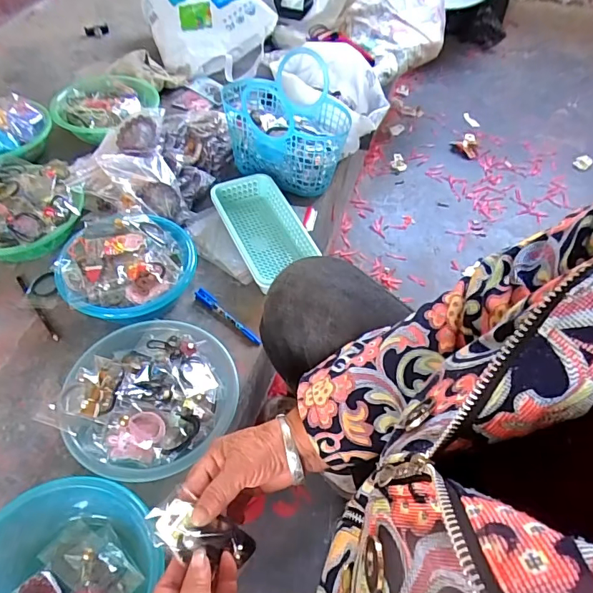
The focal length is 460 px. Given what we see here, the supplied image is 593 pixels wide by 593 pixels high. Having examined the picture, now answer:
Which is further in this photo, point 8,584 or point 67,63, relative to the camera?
point 67,63

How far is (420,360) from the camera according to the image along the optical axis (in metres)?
0.385

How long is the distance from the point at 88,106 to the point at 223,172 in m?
0.363

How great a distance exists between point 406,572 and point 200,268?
751mm

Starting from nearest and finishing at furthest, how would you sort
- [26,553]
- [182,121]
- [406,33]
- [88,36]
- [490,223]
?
[26,553]
[182,121]
[490,223]
[406,33]
[88,36]

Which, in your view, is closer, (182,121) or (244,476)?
(244,476)

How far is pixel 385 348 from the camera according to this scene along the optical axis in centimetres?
40.5

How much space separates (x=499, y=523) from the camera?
12.8 centimetres

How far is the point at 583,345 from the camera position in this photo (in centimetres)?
14.9

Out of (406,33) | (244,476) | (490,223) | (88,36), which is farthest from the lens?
(88,36)

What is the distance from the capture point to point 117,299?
29.24 inches

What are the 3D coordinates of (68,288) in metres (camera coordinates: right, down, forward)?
(-0.369, -0.012, 0.738)

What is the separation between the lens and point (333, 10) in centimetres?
150.3

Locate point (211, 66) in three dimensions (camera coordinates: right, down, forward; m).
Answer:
(-0.251, -0.674, 1.381)

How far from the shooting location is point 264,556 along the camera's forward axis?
0.738 metres

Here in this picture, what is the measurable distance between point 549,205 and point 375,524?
4.386ft

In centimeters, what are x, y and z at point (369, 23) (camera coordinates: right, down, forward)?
(21.7, -81.1, 141.7)

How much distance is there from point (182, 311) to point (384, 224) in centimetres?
65.7

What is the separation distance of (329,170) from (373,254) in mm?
288

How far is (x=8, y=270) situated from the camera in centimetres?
85.6

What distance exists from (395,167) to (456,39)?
0.868 meters

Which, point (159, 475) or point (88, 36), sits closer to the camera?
point (159, 475)

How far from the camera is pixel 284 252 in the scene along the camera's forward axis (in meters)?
0.901
